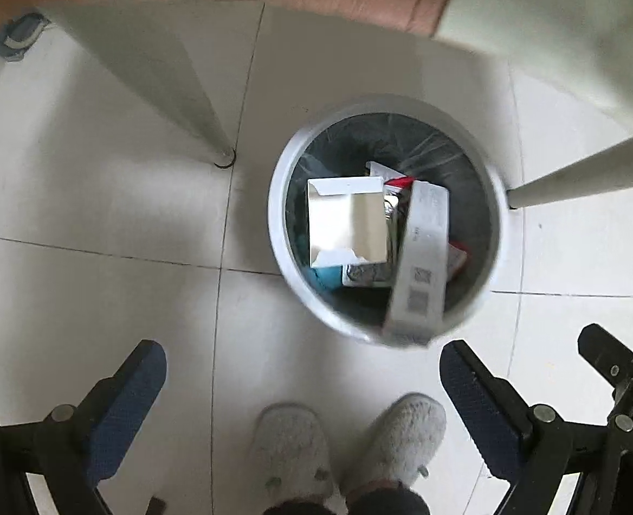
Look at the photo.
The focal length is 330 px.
- Say the depth of the surface at (271, 404). Answer in a sentence.
- The surface at (271, 404) is at a depth of 35.7 centimeters.
- Quick one: depth of the surface at (124, 130)? Answer in a sentence.
- The camera is separated from the surface at (124, 130) by 35.0 centimeters.
- Looking at this photo, what's the depth of the surface at (122, 288)? Answer in a sentence.
- Seen from the camera, the surface at (122, 288) lies at a depth of 34.5 centimeters.
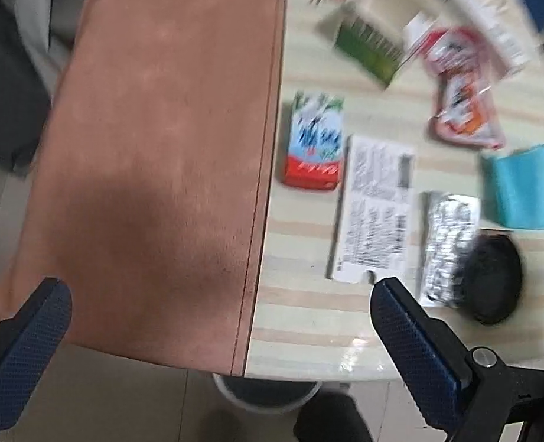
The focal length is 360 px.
- Say the depth of the white-rimmed bin @ (267, 393). Answer in a sentence.
- The white-rimmed bin @ (267, 393) is at a depth of 80.1 centimeters.
- Quick one: depth of the silver foil wrapper @ (446, 246)? Answer in a sentence.
- The camera is separated from the silver foil wrapper @ (446, 246) by 33.2 centimeters.
- Looking at this photo, what's the depth of the brown mat @ (170, 103)? Answer in a sentence.
- Seen from the camera, the brown mat @ (170, 103) lies at a depth of 36.5 centimeters.
